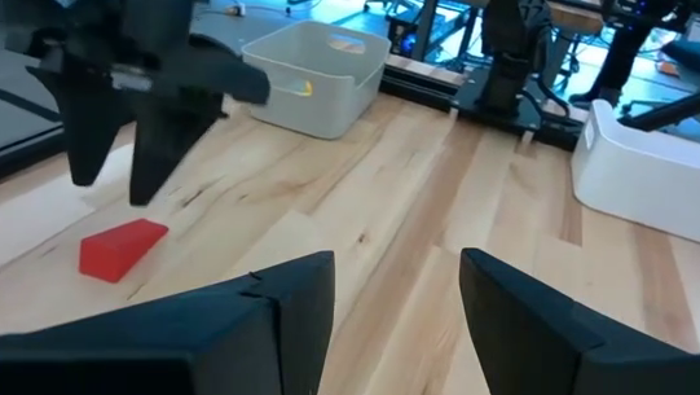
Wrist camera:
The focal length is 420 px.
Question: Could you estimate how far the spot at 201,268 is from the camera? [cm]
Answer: Roughly 31.8 centimeters.

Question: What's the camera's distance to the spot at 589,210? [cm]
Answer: That's 45.7 centimeters.

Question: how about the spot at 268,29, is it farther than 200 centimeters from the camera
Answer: yep

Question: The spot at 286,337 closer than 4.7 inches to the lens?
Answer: yep

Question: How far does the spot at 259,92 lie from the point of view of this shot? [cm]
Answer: Approximately 24.0 centimeters.

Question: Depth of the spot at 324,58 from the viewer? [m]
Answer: About 0.632 meters from the camera.

